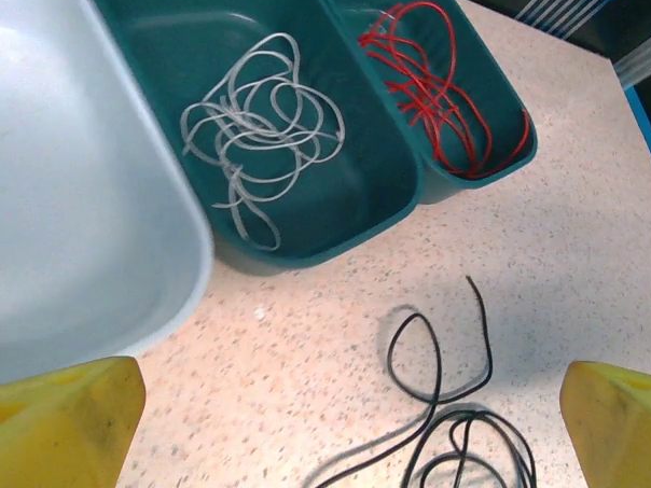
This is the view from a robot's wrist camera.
Please state the horizontal and vertical adjustment that aligns the gripper's axis with the teal plastic tray at pixel [183, 25]. Measure in m.
left 0.135 m, up 0.067 m
Does the TCP fall short of the white plastic tray at pixel [106, 251] after 0.087 m along its heading?
yes
Is the white plastic tray at pixel [106, 251] located at the right of the gripper, in this picture?
no
Forward distance along the approach axis, fingertips to the teal plastic tray at pixel [183, 25], in m?
0.299 m
